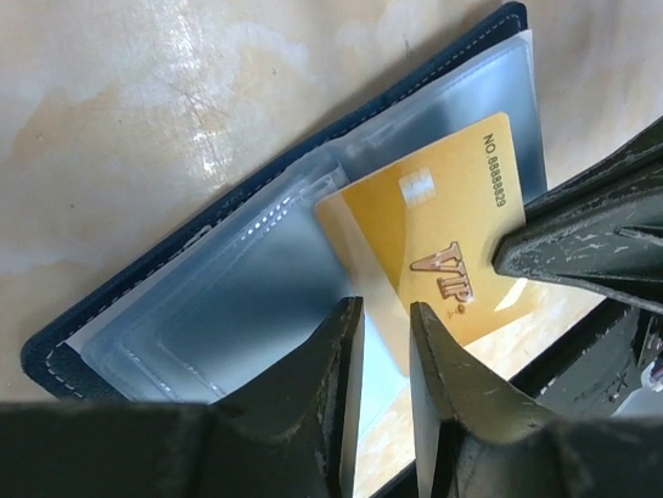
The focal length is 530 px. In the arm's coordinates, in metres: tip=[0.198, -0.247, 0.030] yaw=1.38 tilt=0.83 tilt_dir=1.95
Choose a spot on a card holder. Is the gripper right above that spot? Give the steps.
Card holder: pixel (224, 296)
Going straight down, the gripper lands at: (364, 305)
Offset right in the picture: about -0.039 m
Offset up in the picture: about 0.016 m
Picture right, in the arm's axes = (cos(yaw), sin(yaw)) = (cos(1.38), sin(1.38)) = (0.190, 0.982)
Picture up, in the arm's axes = (-sin(yaw), cos(yaw)) = (-0.982, 0.190)
Move = offset right * picture right + offset up * picture up = -0.039 * (0.190, 0.982) + 0.016 * (-0.982, 0.190) = (-0.023, -0.035) m
Target = tip + move = (0.198, -0.247) + (-0.023, -0.035) = (0.175, -0.282) m
Length of the move = sqrt((-0.023)^2 + (-0.035)^2) = 0.042 m
Lined up (within 0.02 m)? 0.042 >= 0.02, so no
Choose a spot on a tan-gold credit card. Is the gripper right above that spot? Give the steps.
Tan-gold credit card: pixel (414, 222)
Going straight down, the gripper lands at: (364, 305)
Offset right in the picture: about 0.010 m
Offset up in the picture: about 0.026 m
Picture right, in the arm's axes = (cos(yaw), sin(yaw)) = (cos(1.38), sin(1.38)) = (0.190, 0.982)
Picture up, in the arm's axes = (-sin(yaw), cos(yaw)) = (-0.982, 0.190)
Move = offset right * picture right + offset up * picture up = 0.010 * (0.190, 0.982) + 0.026 * (-0.982, 0.190) = (-0.024, 0.015) m
Target = tip + move = (0.198, -0.247) + (-0.024, 0.015) = (0.174, -0.232) m
Length of the move = sqrt((-0.024)^2 + 0.015^2) = 0.028 m
Lined up (within 0.02 m)? 0.028 >= 0.02, so no
